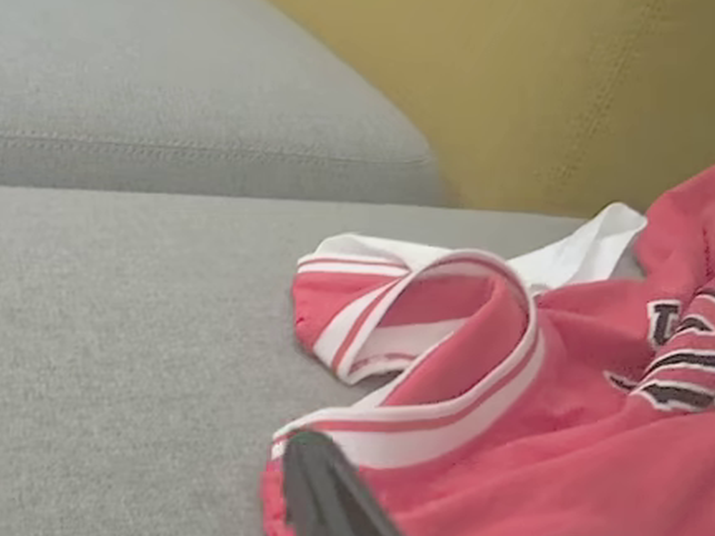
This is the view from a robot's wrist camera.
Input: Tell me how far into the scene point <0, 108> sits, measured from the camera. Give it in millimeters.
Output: Approximately 537 millimeters
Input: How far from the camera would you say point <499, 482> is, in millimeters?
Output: Approximately 241 millimeters
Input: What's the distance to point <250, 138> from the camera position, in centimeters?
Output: Approximately 63.1 centimeters
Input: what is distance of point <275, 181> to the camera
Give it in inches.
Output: Approximately 25.1 inches
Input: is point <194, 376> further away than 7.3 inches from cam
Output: Yes
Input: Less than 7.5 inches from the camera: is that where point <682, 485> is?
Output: No
